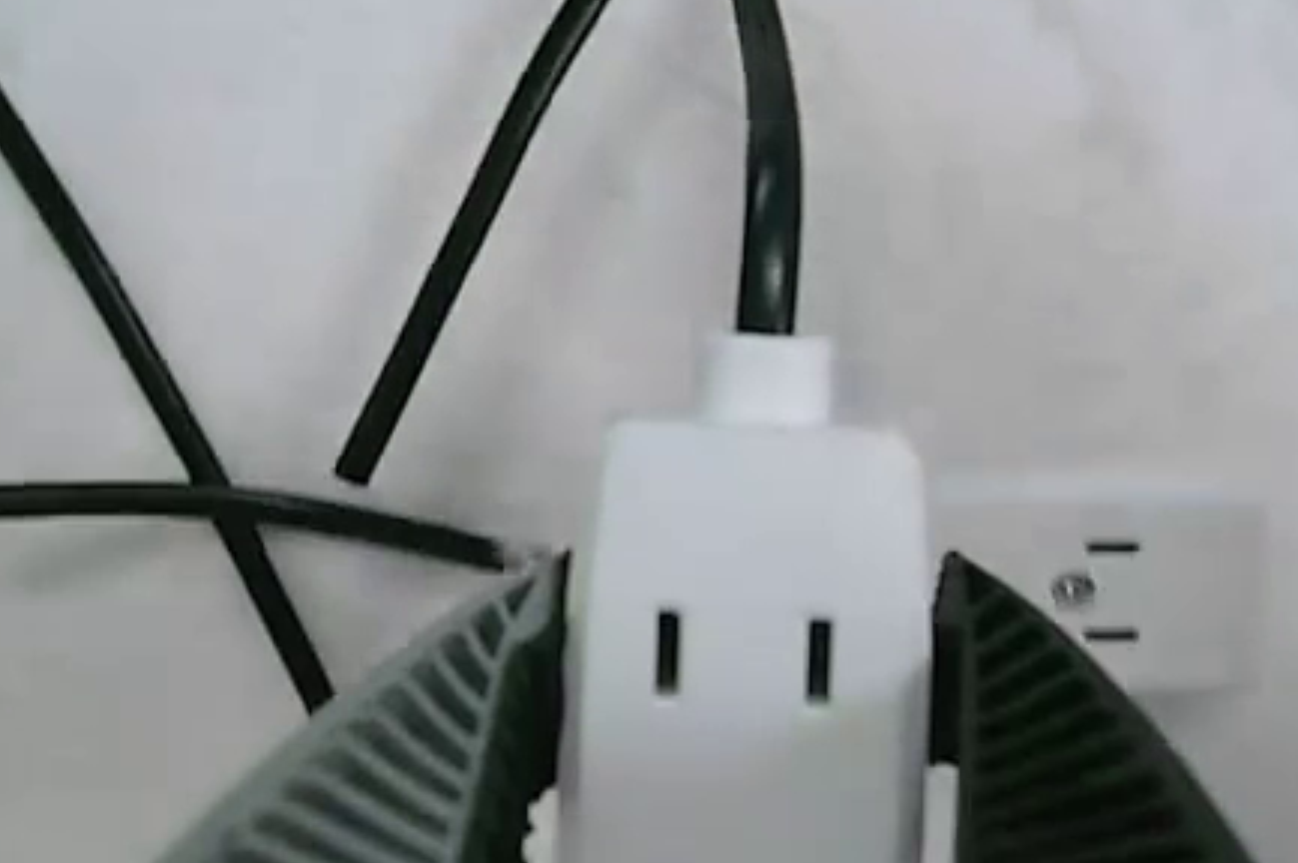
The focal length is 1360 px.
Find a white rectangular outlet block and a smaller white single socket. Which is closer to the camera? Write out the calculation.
White rectangular outlet block: pixel (741, 792), depth ≈ 11.2 cm
Smaller white single socket: pixel (1122, 585), depth ≈ 18.1 cm
Compare the depths: 11.2 < 18.1
Answer: white rectangular outlet block
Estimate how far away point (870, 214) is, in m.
0.171
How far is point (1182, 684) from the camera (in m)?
0.184
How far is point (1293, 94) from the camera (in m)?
0.165
